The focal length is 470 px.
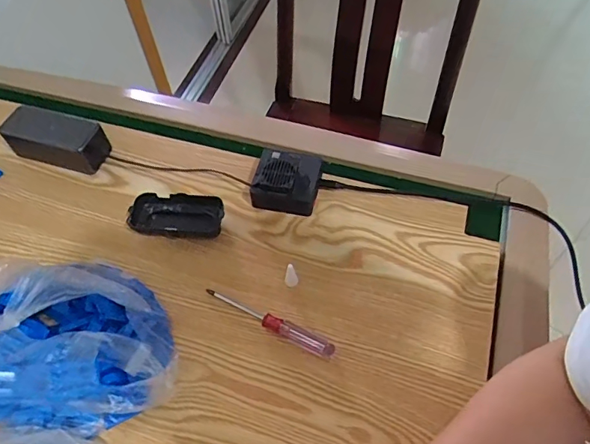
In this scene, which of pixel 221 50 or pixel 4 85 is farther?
pixel 221 50

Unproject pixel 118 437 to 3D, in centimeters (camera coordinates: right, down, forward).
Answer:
(-16.5, 20.1, 43.5)

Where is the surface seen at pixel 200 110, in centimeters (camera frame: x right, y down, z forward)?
(-14.1, -16.6, 69.5)

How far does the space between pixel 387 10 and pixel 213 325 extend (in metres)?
0.747

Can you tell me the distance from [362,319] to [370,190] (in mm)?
170

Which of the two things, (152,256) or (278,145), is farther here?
(278,145)

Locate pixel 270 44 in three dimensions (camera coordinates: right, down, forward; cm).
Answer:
(-7.7, -55.8, 146.6)

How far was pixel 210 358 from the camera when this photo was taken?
1.561 feet

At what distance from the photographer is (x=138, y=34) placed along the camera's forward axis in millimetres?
1258

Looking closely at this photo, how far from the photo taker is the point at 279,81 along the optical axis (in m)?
1.113

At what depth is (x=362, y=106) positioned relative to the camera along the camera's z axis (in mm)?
1136

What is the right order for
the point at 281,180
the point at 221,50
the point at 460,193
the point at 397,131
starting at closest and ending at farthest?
the point at 281,180, the point at 460,193, the point at 397,131, the point at 221,50

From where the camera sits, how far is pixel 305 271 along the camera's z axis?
528 mm

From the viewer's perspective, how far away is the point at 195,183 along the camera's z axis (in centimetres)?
60.3

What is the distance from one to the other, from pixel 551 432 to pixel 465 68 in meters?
1.068

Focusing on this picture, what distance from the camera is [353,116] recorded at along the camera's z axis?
1.148 metres

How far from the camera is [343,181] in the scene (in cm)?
59.7

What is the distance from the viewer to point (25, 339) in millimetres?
458

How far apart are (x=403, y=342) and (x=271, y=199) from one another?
221mm

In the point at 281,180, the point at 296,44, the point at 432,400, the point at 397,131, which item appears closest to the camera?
the point at 432,400

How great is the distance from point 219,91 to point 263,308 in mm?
1341

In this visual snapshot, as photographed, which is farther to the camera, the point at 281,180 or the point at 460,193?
the point at 460,193

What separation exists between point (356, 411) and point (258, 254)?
0.663ft
